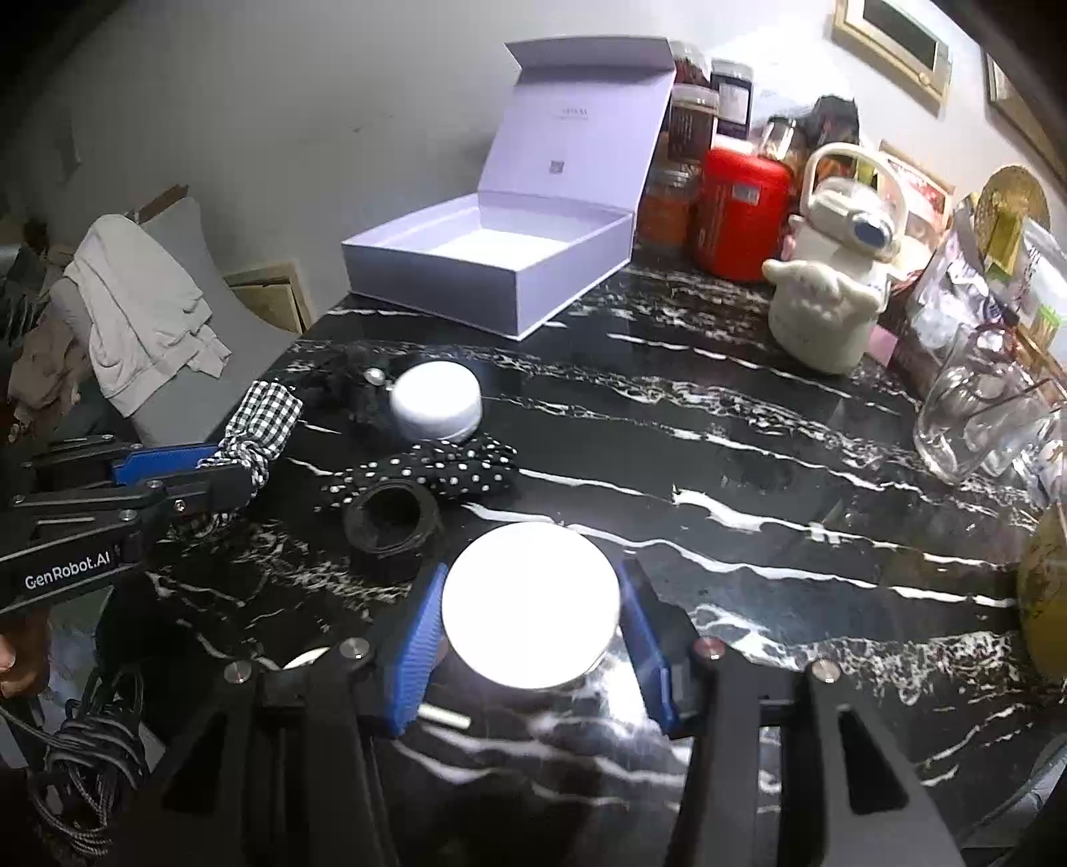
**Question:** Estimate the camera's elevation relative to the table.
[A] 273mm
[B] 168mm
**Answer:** [B]

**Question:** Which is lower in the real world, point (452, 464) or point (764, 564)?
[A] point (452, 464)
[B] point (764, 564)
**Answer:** [B]

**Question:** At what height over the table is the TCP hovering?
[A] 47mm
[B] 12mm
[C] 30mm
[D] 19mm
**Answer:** [A]

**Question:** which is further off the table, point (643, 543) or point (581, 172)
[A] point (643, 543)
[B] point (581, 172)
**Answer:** [B]

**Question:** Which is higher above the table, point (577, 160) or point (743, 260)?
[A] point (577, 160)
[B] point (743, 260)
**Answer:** [A]

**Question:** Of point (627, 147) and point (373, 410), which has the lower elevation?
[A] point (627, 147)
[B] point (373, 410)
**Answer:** [B]

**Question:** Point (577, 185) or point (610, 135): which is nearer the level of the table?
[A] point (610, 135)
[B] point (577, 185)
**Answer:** [B]

